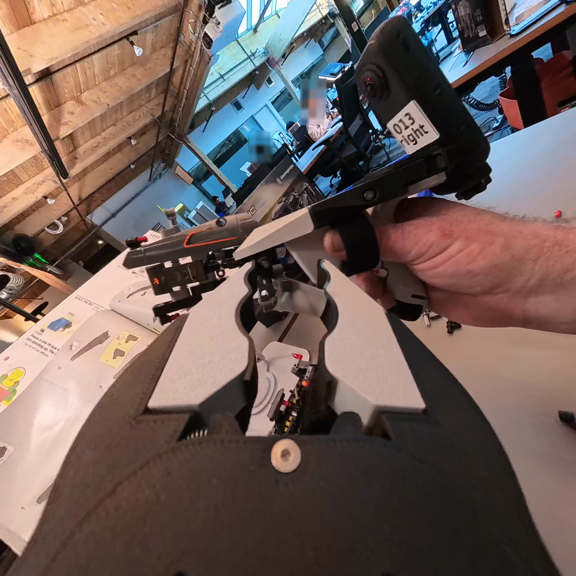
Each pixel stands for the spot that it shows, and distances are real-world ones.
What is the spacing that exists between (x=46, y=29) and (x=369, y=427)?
4.46 metres

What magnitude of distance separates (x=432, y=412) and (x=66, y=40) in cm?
443.6

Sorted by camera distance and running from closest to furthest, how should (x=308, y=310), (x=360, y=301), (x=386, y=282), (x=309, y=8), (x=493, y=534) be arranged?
(x=493, y=534), (x=360, y=301), (x=308, y=310), (x=386, y=282), (x=309, y=8)

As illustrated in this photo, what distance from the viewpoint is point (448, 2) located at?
11.903 feet

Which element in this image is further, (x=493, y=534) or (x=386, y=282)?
(x=386, y=282)

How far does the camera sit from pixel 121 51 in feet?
11.80

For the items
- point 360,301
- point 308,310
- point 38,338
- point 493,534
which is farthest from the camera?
point 38,338

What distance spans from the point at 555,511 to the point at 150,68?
614.6 cm

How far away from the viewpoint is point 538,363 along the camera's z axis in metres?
0.23

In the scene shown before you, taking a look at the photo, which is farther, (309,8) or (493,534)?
(309,8)

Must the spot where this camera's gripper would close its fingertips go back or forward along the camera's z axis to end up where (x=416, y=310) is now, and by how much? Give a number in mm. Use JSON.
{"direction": "forward", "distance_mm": 50}

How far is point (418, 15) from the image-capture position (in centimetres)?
406.3

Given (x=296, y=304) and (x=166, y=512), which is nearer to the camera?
(x=166, y=512)

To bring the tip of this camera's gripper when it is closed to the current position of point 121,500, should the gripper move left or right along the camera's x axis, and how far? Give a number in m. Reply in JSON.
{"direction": "left", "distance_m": 0.030}

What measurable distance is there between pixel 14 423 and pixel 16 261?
503.4 cm

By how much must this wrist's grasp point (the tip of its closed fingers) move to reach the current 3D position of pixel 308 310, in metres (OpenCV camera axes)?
(0.013, 0.030, 0.003)

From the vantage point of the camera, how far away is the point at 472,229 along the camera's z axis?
0.14m

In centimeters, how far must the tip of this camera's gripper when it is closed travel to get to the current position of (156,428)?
11.1

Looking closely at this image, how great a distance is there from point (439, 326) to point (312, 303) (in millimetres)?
263

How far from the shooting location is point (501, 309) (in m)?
0.15

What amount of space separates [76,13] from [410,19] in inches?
173.16

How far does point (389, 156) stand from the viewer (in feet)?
9.74

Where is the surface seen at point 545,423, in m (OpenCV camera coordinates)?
(0.220, 0.116, 0.206)

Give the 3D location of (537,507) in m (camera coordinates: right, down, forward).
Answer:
(0.187, 0.164, 0.181)

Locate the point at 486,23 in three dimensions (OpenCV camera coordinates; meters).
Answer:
(0.980, -1.308, 1.194)

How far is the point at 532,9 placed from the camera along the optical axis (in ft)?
3.55

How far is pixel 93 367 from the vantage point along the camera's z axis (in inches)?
13.45
